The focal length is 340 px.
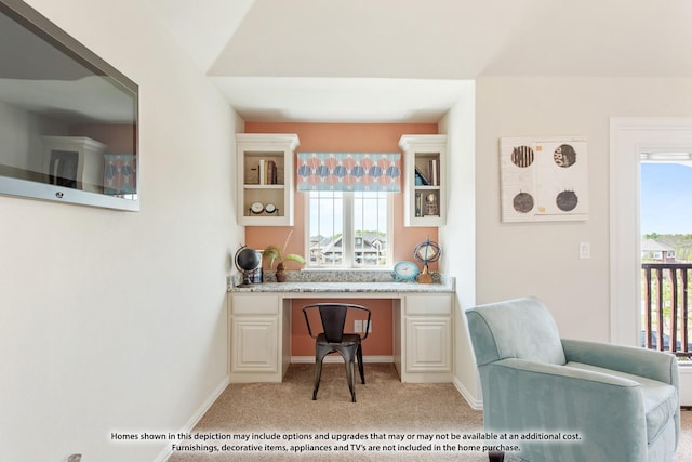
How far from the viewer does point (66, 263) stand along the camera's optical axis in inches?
47.4

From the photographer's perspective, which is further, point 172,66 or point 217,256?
point 217,256

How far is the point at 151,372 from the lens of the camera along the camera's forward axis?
175 cm

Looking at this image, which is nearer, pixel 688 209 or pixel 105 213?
pixel 105 213

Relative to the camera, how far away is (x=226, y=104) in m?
2.93

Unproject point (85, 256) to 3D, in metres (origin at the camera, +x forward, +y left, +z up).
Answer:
(1.29, 0.98, -0.10)

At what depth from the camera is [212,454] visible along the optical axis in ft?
6.42

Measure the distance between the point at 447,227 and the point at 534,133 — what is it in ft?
3.53

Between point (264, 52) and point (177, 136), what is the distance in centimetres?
84

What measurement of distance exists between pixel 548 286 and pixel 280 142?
99.7 inches

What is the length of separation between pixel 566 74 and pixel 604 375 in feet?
6.73

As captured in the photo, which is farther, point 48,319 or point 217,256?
point 217,256

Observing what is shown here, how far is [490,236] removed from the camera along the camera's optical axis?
2461mm

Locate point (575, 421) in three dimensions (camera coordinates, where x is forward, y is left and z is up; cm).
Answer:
(151, -101, -84)

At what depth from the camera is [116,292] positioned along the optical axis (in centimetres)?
147

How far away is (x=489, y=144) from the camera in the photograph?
8.10 ft

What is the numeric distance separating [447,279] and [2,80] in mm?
2936

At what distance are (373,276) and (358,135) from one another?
1.45m

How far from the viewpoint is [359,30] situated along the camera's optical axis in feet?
7.30

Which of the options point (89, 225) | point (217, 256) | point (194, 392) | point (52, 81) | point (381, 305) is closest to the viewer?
point (52, 81)

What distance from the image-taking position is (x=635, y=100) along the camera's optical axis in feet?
8.19

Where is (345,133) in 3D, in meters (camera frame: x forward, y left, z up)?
(3.54, 0.01, 1.00)

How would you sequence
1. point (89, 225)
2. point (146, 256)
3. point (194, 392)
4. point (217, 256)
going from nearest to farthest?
point (89, 225), point (146, 256), point (194, 392), point (217, 256)
